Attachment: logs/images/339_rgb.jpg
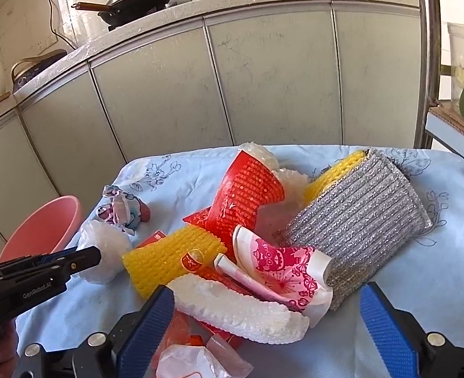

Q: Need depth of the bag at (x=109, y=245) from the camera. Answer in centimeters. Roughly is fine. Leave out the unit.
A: 23
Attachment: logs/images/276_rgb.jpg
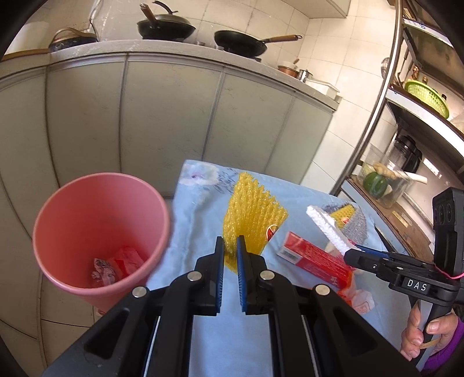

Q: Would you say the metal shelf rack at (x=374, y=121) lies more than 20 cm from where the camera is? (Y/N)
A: Y
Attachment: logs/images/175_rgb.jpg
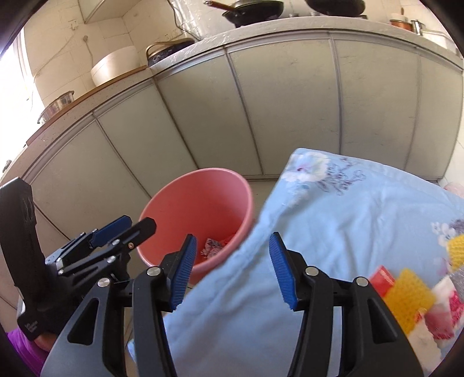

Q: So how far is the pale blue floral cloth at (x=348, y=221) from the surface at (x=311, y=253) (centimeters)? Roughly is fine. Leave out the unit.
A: 7
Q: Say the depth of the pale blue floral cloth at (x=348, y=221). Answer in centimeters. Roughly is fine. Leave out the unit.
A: 20
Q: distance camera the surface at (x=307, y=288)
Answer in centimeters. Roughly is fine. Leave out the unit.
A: 7
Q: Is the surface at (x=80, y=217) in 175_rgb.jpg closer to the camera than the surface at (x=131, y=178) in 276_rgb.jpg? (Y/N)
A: N
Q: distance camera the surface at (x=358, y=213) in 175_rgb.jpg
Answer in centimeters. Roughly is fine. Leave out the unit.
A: 20
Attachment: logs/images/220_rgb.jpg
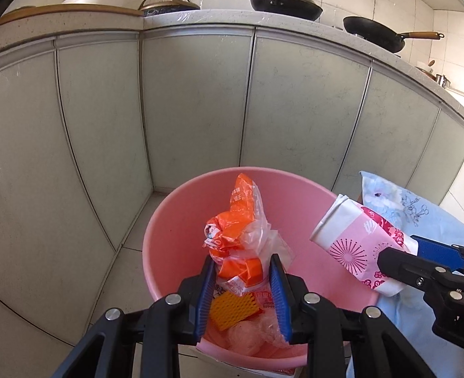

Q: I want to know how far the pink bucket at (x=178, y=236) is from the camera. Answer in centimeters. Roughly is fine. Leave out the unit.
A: 22
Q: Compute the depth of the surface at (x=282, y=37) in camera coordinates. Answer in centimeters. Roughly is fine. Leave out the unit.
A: 49
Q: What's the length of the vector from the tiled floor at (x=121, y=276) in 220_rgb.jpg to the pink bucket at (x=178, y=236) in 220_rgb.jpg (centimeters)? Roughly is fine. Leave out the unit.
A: 54
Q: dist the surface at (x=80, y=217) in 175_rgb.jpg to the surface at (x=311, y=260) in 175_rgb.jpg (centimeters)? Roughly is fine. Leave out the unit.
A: 64
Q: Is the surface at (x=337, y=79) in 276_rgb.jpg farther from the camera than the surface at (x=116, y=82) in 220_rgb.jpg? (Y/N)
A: Y
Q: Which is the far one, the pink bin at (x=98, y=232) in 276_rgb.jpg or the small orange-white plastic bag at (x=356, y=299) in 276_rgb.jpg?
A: pink bin
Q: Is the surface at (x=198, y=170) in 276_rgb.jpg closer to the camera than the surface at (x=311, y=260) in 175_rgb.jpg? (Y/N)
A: N
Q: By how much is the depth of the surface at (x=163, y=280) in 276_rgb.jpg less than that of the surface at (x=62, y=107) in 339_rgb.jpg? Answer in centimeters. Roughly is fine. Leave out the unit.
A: 58
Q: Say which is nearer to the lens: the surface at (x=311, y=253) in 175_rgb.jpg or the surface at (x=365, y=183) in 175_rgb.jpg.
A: surface at (x=311, y=253) in 175_rgb.jpg
